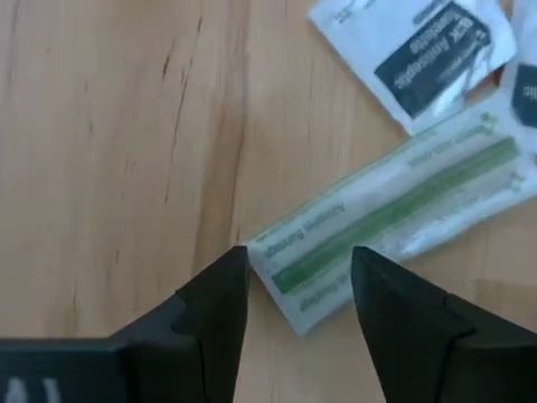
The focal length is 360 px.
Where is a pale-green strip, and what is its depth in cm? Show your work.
Location: (392, 207)
Endpoints: (267, 288), (527, 136)
Size in pixels = √((527 - 267)² + (288 - 136)²) = 301 px
Actual size ≈ 9.8 cm
Depth = focal length · actual size / size in pixels = 360 · 9.8 / 301 = 11.7 cm
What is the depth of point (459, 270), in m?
0.118
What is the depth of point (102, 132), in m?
0.103
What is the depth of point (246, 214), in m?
0.109
